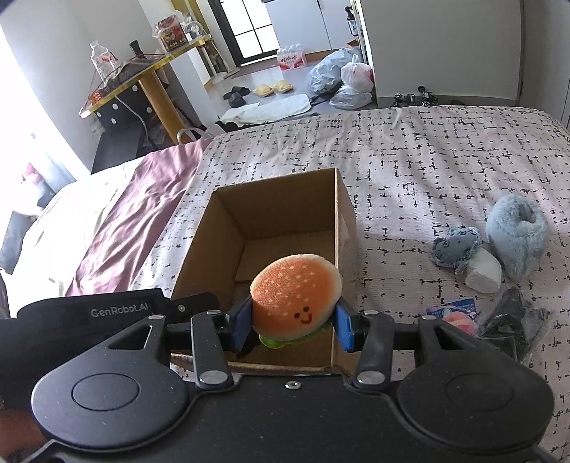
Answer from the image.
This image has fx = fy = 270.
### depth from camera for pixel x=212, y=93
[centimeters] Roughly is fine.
roughly 231 centimeters

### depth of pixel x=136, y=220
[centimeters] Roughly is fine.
roughly 52 centimeters

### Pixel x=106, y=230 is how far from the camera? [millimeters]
roughly 545 millimeters

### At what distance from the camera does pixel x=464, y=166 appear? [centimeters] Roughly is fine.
roughly 34 centimeters

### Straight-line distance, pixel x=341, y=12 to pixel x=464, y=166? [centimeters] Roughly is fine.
roughly 227 centimeters

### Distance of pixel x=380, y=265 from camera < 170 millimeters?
no

